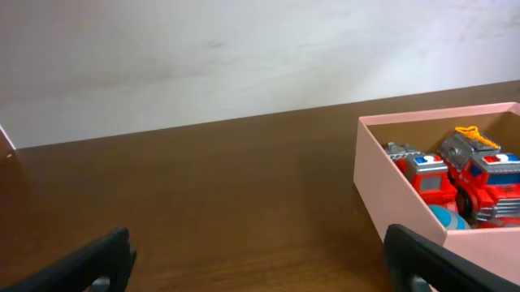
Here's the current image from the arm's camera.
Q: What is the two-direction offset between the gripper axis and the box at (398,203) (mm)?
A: Right by 129 millimetres, then down by 84 millimetres.
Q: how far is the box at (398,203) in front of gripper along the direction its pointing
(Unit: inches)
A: ~5.0 inches.
